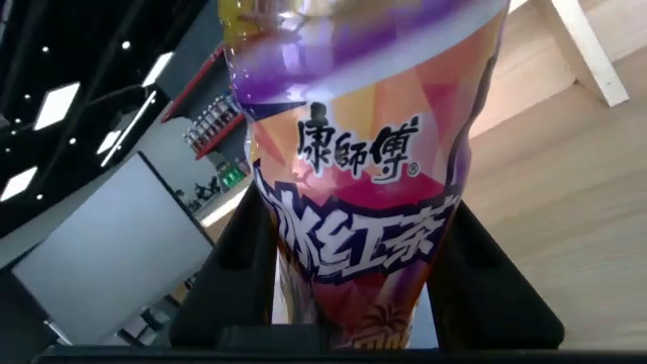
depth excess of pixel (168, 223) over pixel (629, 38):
33.1 centimeters
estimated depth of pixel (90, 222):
77.5 centimeters
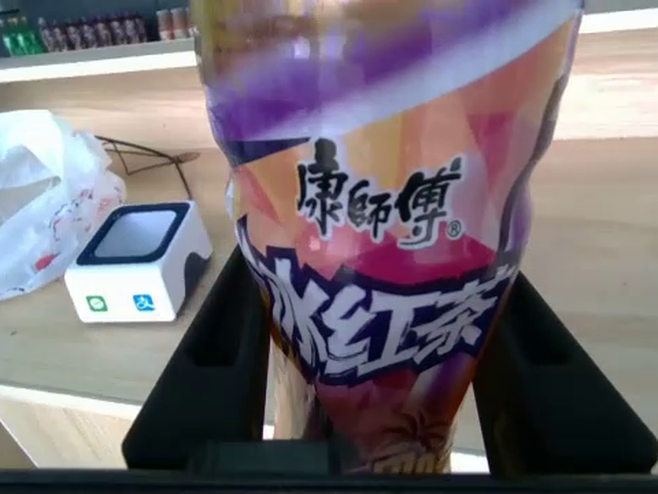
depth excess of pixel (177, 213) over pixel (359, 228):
35.9 centimeters
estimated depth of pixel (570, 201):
47.5 centimeters
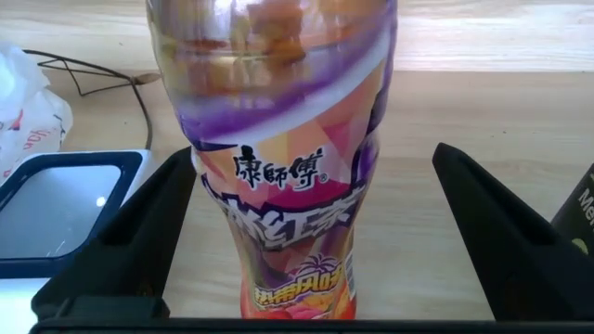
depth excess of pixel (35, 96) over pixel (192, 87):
25.2 centimeters
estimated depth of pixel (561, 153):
27.7 centimeters
